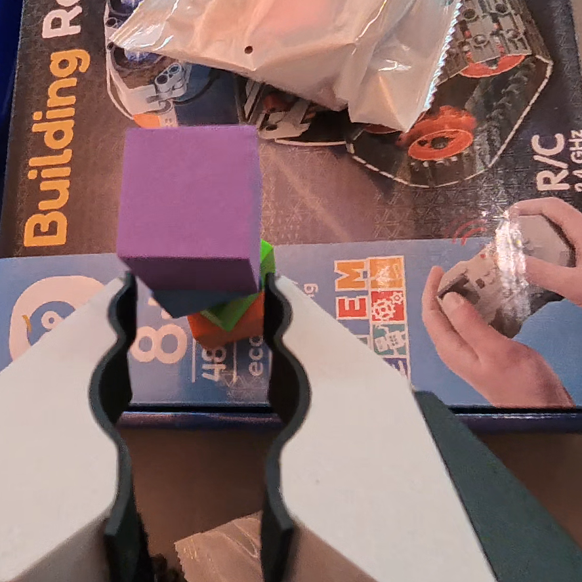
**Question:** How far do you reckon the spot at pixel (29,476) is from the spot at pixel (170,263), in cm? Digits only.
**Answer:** 4.4

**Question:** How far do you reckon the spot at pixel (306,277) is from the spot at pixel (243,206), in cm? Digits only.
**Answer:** 10.2

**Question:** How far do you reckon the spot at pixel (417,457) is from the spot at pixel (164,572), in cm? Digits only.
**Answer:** 17.6

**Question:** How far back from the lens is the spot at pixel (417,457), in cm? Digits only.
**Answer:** 8.3

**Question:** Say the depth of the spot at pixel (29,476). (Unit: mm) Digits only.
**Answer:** 69

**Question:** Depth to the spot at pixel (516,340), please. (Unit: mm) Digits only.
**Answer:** 190

